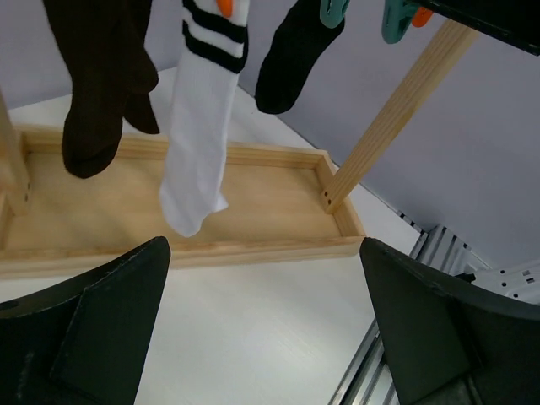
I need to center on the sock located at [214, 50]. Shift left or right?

My answer: left.

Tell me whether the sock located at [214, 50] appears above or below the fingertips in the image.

In the image, the sock located at [214, 50] is above the fingertips.

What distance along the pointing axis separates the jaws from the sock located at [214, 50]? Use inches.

The sock located at [214, 50] is 4.8 inches ahead.

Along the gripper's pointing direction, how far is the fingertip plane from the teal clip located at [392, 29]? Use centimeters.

I'd say 15.9 centimeters.

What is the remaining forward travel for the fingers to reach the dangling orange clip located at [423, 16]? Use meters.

That'd be 0.169 meters.

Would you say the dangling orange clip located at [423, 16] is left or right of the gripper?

Going by the photo, right.

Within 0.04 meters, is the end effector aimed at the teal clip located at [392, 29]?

No

